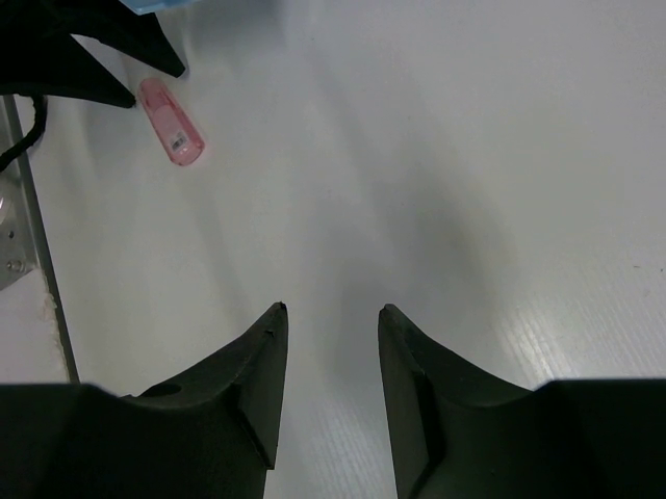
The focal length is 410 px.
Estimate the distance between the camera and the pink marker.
Measured from the camera, the pink marker is 318 mm away.
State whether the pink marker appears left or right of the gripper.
Relative to the end effector, the pink marker falls on the left.
